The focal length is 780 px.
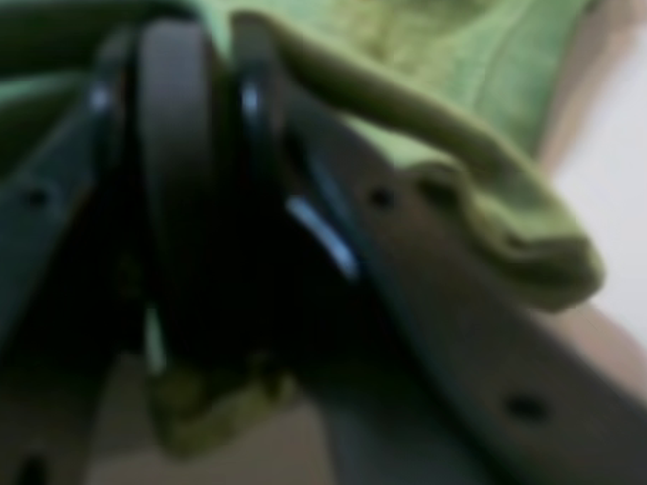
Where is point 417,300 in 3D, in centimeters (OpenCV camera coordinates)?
(0.8, 0.5, 7.1)

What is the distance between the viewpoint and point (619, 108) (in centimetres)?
27.2

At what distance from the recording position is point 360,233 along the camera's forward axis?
0.079 meters

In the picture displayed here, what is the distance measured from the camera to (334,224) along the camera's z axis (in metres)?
0.083

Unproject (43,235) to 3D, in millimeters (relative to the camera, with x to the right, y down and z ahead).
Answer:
(-29, -1, 77)

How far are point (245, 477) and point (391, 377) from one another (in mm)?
156

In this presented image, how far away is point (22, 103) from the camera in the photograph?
0.437 feet

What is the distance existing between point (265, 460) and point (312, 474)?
1.3 cm

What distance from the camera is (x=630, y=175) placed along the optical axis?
0.872 ft

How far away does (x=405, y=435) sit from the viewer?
2.86 inches

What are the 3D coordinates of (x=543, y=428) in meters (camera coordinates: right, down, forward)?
(0.015, 0.013, 0.060)

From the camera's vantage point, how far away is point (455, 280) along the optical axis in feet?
0.244

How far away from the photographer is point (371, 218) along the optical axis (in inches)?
3.19

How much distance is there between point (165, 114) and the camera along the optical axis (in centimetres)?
9.4
